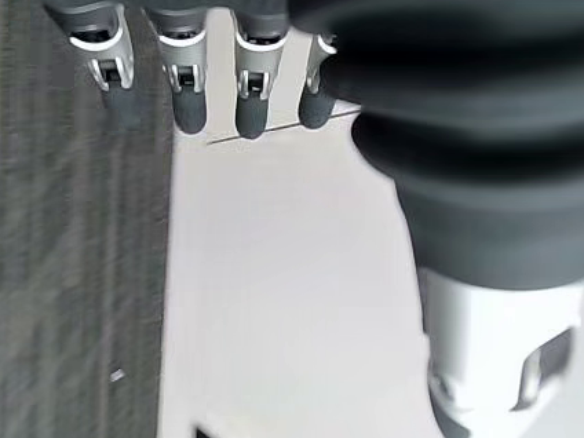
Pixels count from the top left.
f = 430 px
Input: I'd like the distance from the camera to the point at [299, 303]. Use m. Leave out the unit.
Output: 0.475
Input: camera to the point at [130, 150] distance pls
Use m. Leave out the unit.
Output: 0.665
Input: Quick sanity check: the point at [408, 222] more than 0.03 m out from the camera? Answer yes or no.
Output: yes
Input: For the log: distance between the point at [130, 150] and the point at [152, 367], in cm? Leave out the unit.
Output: 36.0
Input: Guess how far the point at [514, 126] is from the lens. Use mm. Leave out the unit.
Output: 49
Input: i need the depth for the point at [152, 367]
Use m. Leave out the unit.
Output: 0.701
